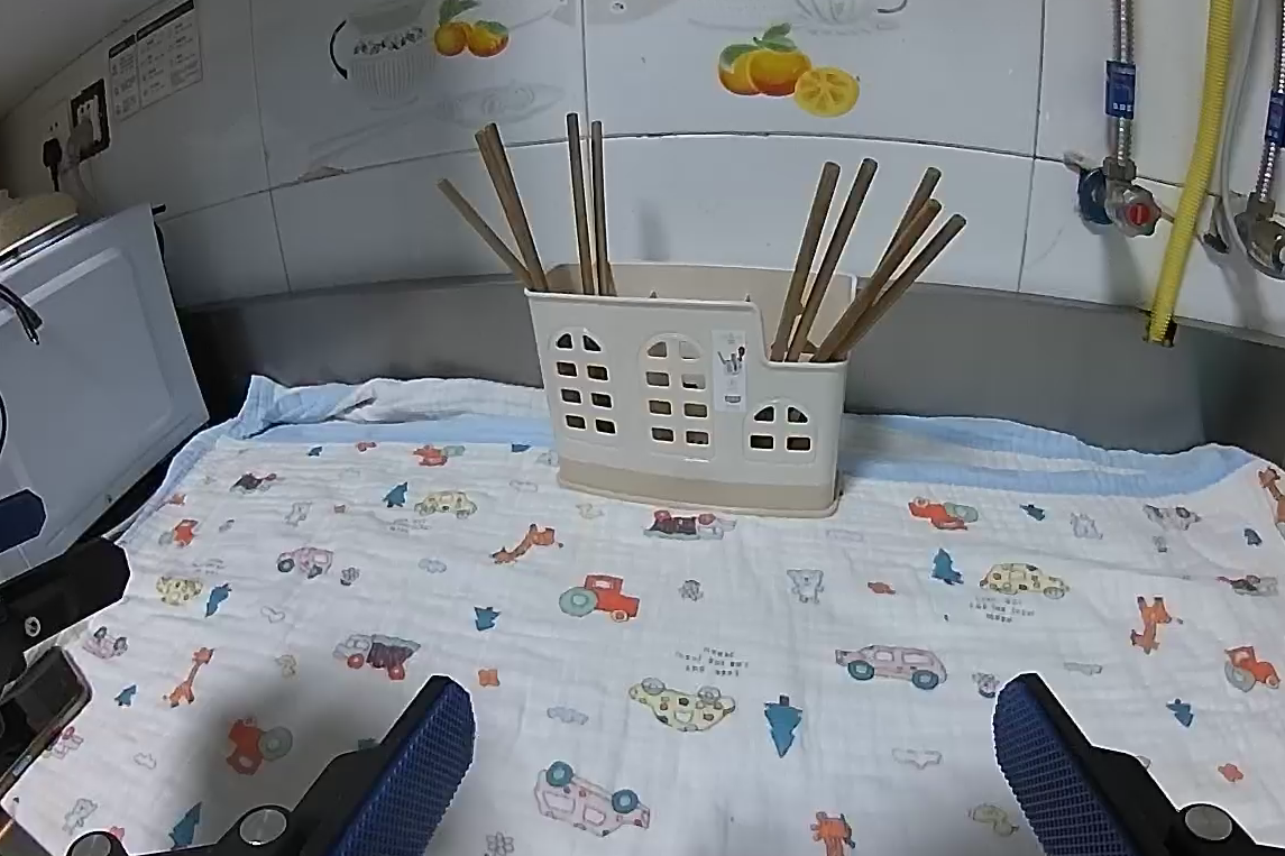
To push the yellow hose at pixel (1201, 173) off the farther of the photo's left and right edges, which side of it do I poke, left or right?
[A] right [B] left
A
Starting from the middle of the photo, should the arm slide left or right to touch the yellow hose at pixel (1201, 173)?
[A] left [B] right
B
